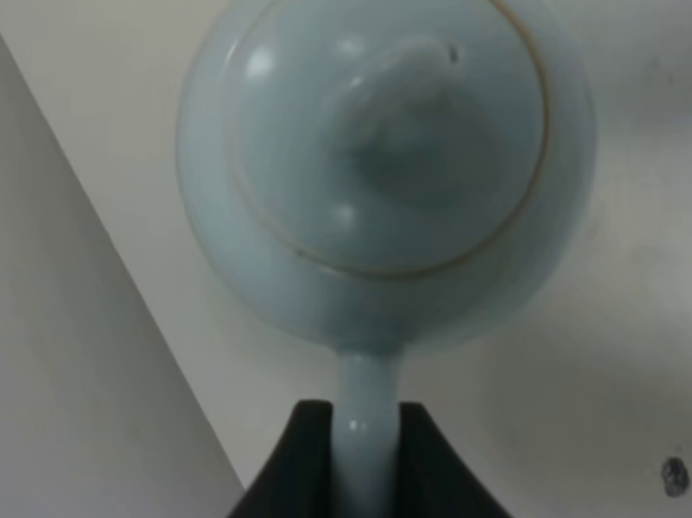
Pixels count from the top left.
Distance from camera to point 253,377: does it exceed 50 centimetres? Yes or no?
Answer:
no
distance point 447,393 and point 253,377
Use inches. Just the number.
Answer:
3.9
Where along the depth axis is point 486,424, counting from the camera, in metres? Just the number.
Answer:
0.242
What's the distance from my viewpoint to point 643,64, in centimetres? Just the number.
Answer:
17.6
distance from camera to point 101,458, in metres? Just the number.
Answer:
0.346
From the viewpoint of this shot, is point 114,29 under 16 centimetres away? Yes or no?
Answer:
no
